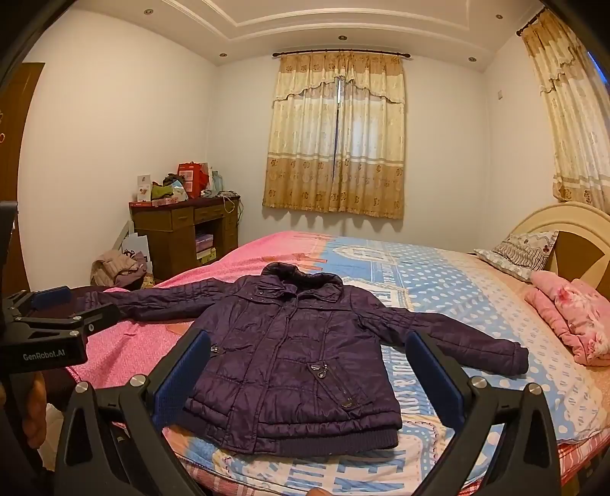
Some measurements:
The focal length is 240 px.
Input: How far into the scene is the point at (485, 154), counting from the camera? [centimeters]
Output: 180 cm.
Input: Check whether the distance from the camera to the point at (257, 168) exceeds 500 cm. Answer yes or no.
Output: No.
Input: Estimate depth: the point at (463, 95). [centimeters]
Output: 167 cm.
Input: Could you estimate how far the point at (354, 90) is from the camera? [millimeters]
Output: 1957 mm.
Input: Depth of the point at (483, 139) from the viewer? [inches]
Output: 69 in.
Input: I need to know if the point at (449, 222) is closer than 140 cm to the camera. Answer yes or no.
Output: No.
